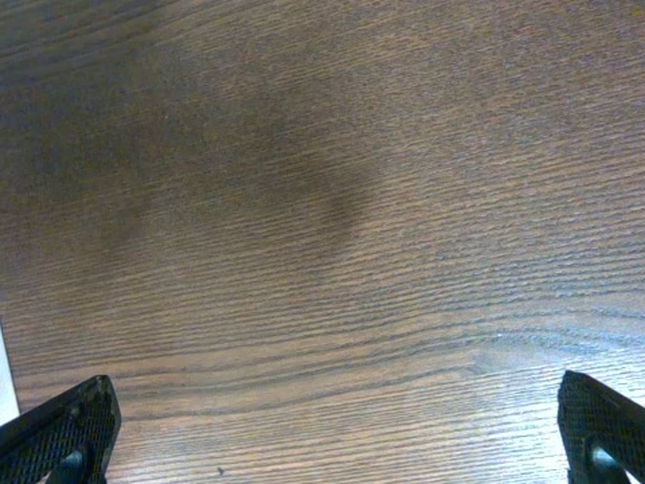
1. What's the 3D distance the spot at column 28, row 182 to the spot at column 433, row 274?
19.1 cm
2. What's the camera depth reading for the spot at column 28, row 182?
20.6 cm
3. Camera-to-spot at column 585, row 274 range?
17.0 cm
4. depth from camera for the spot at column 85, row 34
20.0 cm
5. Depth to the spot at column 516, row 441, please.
17.5 cm
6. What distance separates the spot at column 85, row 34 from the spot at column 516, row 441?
25.9 cm
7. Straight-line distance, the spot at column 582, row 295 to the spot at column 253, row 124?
15.2 cm
